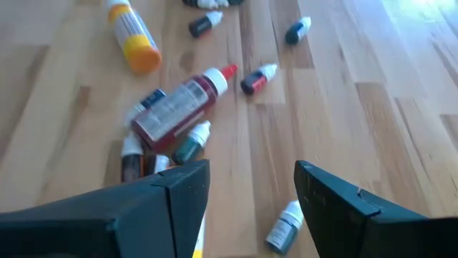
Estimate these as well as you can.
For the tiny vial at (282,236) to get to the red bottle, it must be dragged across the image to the left.
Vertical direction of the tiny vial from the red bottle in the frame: down
